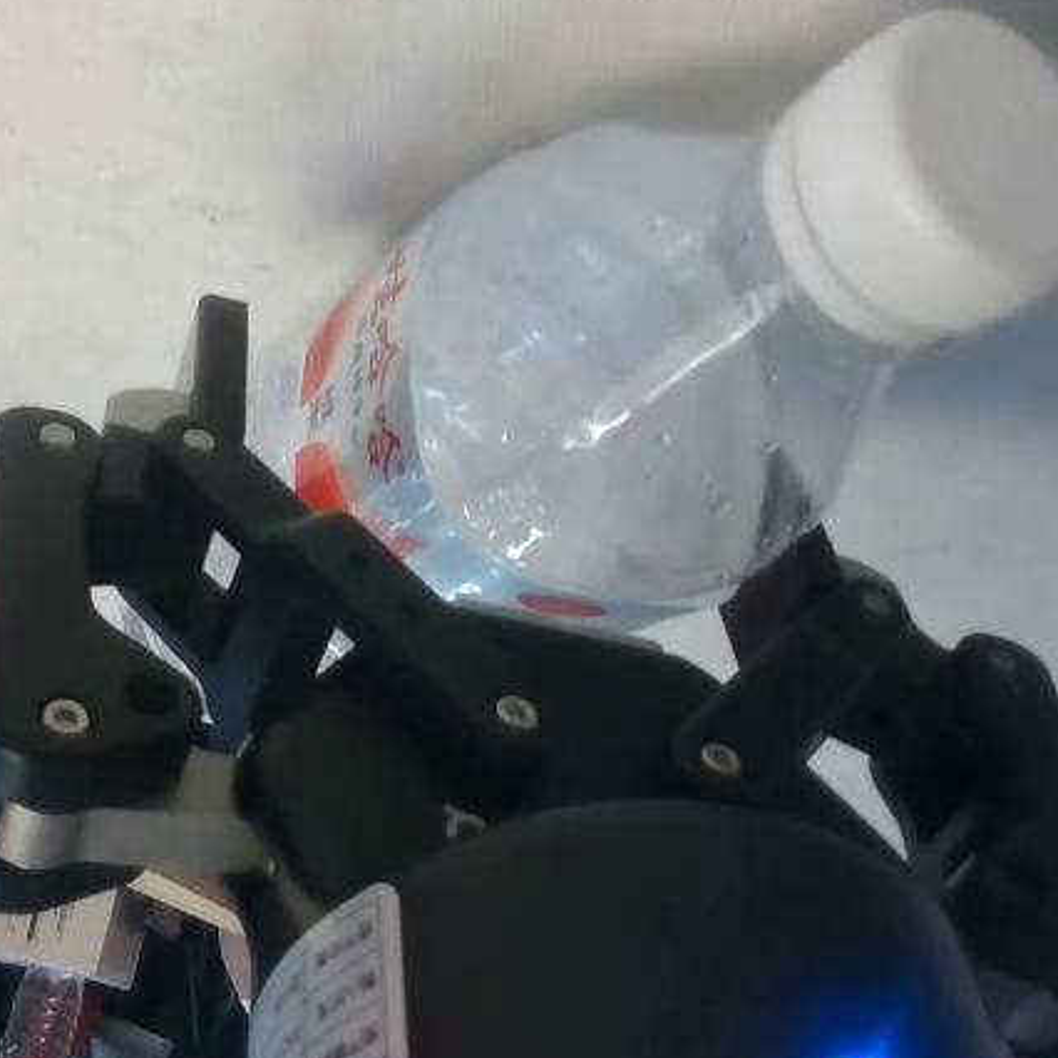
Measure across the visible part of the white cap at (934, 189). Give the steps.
Physical size: about 3.1 cm
Opposite edges: (865, 49), (999, 318)
Size in pixels = sqrt((999 - 865)^2 + (318 - 49)^2) = 301 px
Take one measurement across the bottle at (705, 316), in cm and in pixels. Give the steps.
Physical size: about 5.8 cm
Opposite edges: (552, 143), (843, 472)
Size in pixels = sqrt((843 - 552)^2 + (472 - 143)^2) = 439 px
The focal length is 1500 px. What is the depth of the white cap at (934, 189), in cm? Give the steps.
Distance from the camera = focal length * physical size / size in pixels = 1500 * 3.1 / 301 = 15.4 cm
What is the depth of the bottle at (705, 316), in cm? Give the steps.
Distance from the camera = focal length * physical size / size in pixels = 1500 * 5.8 / 439 = 19.8 cm
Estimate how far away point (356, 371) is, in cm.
23.0
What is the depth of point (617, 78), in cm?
20.7
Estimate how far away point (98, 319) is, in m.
0.31
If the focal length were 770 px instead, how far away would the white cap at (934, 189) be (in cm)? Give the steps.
Distance from the camera = focal length * physical size / size in pixels = 770 * 3.1 / 301 = 7.9 cm
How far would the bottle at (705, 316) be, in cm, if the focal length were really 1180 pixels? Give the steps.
Distance from the camera = focal length * physical size / size in pixels = 1180 * 5.8 / 439 = 15.6 cm
